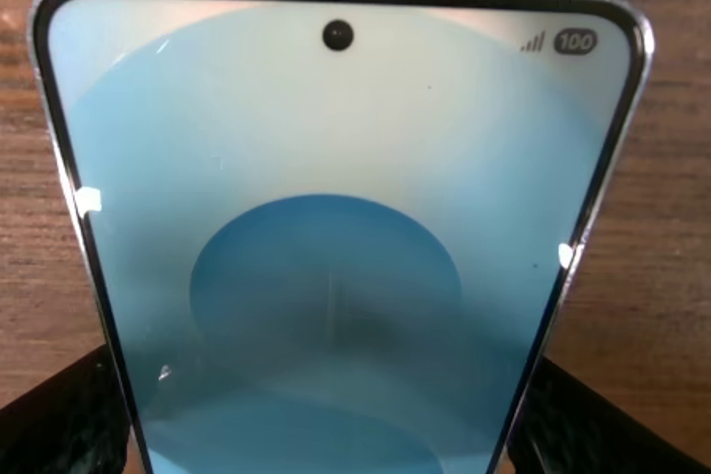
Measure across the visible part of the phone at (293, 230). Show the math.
Actual span ≈ 7.4 cm
Edges: (71, 221), (585, 243)
Apparent span = √((585 − 71)² + (243 − 221)²) = 514 px
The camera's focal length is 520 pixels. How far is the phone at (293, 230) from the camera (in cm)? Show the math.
Depth = focal length × actual span / apparent span = 520 × 7.4 / 514 = 7.5 cm
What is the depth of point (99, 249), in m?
0.07
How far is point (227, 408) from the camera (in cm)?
9.0
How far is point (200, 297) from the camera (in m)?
0.08
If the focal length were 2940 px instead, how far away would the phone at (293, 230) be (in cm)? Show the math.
Depth = focal length × actual span / apparent span = 2940 × 7.4 / 514 = 42.3 cm
